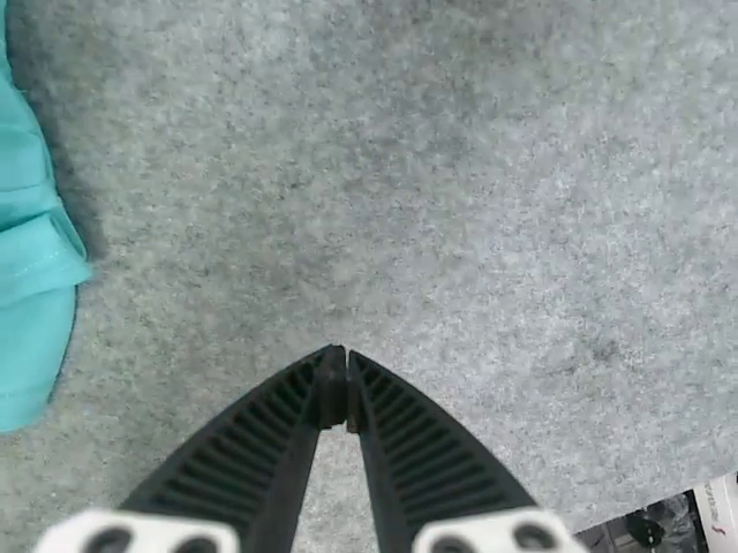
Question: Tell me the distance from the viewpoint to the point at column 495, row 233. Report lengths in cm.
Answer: 24.5 cm.

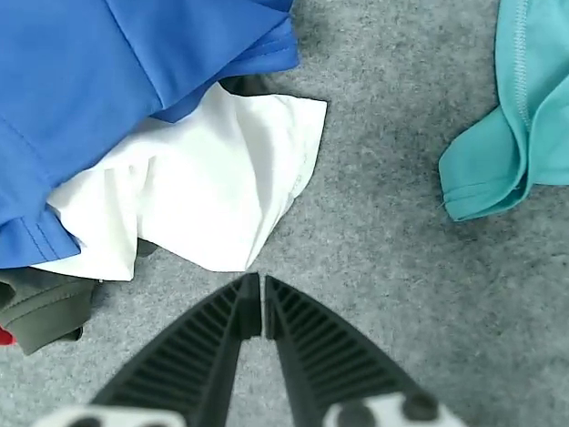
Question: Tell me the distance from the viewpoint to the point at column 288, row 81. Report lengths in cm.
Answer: 28.2 cm.

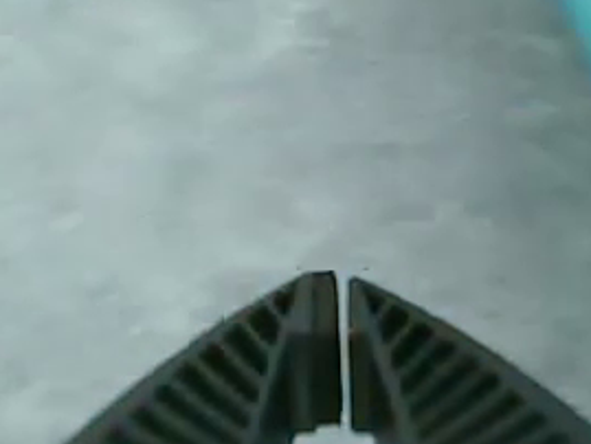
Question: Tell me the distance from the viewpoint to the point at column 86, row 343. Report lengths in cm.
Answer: 30.2 cm.

